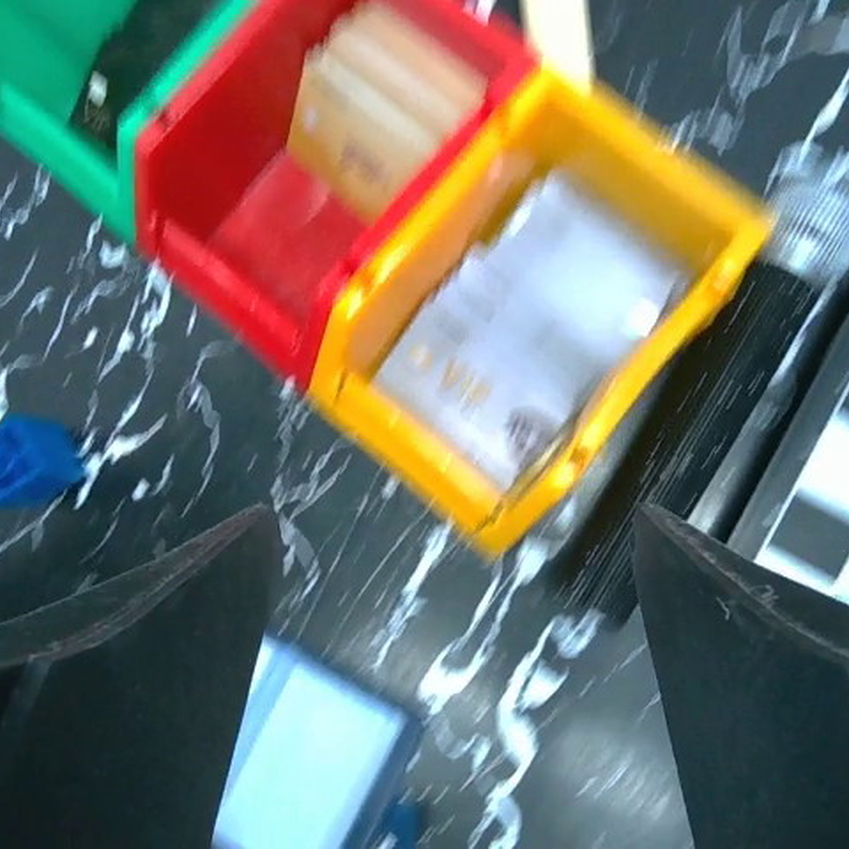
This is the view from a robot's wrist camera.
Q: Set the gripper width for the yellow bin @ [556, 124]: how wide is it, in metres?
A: Roughly 0.119 m.
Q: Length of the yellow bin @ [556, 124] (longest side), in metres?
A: Roughly 0.186 m.
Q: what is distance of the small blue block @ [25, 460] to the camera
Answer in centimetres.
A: Roughly 33.9 cm.
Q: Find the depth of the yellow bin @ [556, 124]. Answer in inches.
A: Roughly 12.1 in.
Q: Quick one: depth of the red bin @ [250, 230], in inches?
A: Roughly 14.8 in.
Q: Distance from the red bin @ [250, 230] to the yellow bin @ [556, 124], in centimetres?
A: Roughly 17.4 cm.
